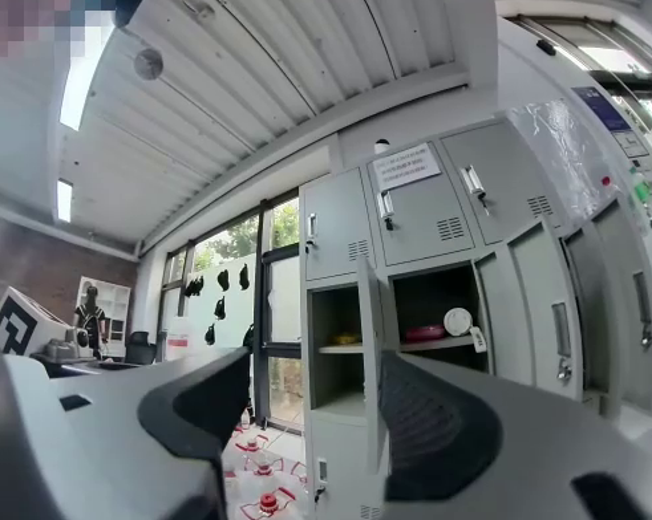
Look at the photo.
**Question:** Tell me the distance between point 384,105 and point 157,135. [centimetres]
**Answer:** Approx. 204 centimetres

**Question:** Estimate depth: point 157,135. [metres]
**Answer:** Approx. 1.34 metres

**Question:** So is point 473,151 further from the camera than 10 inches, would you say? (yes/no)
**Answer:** Yes

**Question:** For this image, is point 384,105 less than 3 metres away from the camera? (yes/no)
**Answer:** Yes

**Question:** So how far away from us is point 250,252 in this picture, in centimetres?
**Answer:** Approx. 211 centimetres

